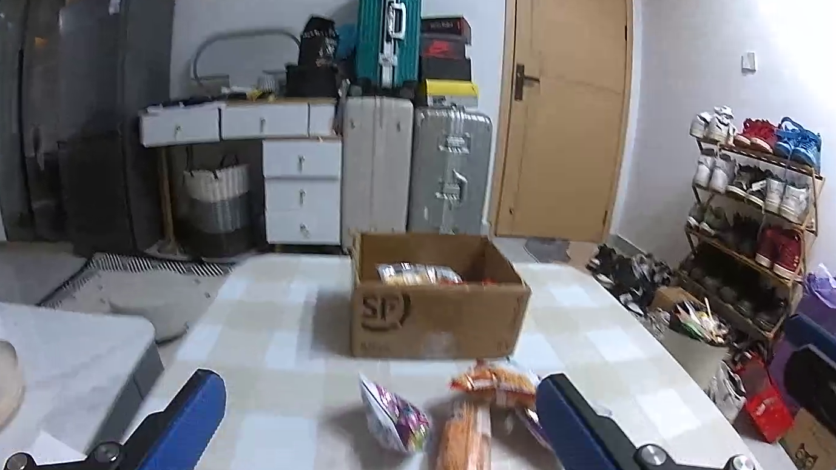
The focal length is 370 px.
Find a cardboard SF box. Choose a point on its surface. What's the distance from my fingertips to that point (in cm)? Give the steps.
Where the fingertips would meet: at (379, 363), depth: about 13.1 cm
Cardboard SF box: at (476, 319), depth: about 45.6 cm
Forward = object depth - fingertip depth = 45.6 - 13.1 = 32.5 cm
Right of the fingertips: about 12.1 cm
Down from the fingertips: about 3.2 cm
Straight-line distance = sqrt(forward^2 + right^2 + down^2) = sqrt(32.5^2 + 12.1^2 + 3.2^2) = 34.8 cm
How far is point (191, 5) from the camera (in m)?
1.762
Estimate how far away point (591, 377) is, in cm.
45.2
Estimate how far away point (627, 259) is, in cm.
195.8
